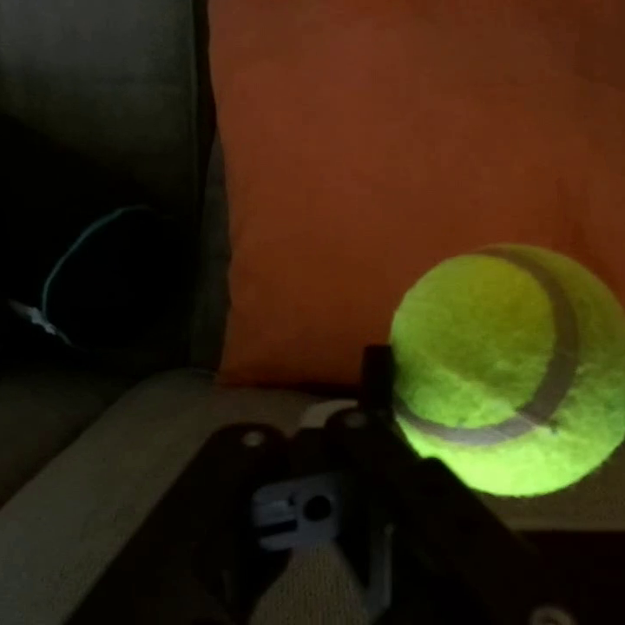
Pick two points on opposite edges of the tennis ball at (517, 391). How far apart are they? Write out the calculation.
Physical size ≈ 6.1 cm
Endpoints: (508, 245), (524, 497)
Size in pixels = √((524 − 508)² + (497 − 245)²) = 253 px
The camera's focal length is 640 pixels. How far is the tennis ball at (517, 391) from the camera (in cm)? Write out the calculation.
Depth = focal length × physical size / size in pixels = 640 × 6.1 / 253 = 15.4 cm
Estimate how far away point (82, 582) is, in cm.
35.5
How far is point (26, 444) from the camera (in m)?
0.541
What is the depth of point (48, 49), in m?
0.717
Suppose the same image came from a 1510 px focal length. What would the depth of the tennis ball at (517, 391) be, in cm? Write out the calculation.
Depth = focal length × physical size / size in pixels = 1510 × 6.1 / 253 = 36.4 cm
